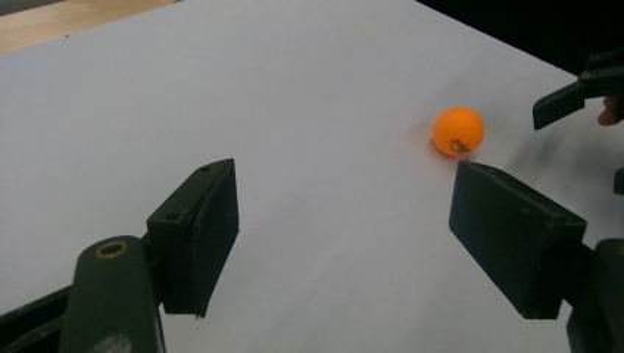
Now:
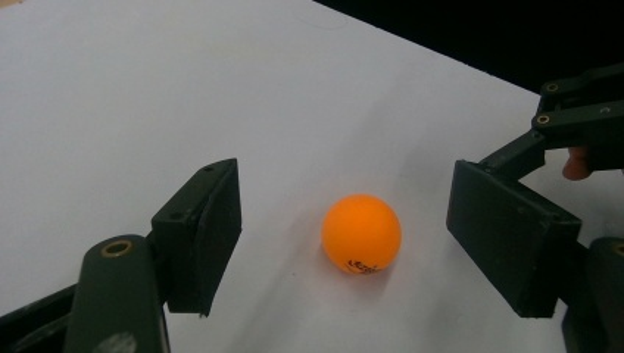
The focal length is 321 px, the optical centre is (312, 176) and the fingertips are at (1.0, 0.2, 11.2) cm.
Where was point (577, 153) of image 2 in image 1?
[609, 105]
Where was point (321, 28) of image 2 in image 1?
[425, 21]
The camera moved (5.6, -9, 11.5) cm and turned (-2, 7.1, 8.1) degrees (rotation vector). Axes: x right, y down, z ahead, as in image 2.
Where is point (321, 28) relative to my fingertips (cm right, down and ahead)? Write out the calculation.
Match in image 1: (425, 21)
Lens distortion: small
With the camera's turn undone = (425, 21) rotated by (2, -7.1, -8.1) degrees = (361, 1)
Shift in x = 361 − 321 = 40 px
Pixels from centre = 361 − 312 = 49 px
Depth = (focal length × move right − pixels from centre × move ahead) ÷ shift = (321 × 5.6 − 49 × 11.5) ÷ 40 = (1797.6 − 563.5) ÷ 40 = 1234.1 ÷ 40 = 30.9 cm
Right of the camera = (x − centre x) × depth ÷ focal length = (321 − 312) × 30.9 ÷ 321 = 0.9 cm
Down from the camera = (y − centre y) × depth ÷ focal length = (28 − 176) × 30.9 ÷ 321 = -14.2 cm
From the fingertips = (right, down, depth) − fingertips = (0.9, -14.2, 30.9) − (1.0, 0.2, 11.2) = (-0.1, -14.4, 19.7) cm
Between the fingers? no
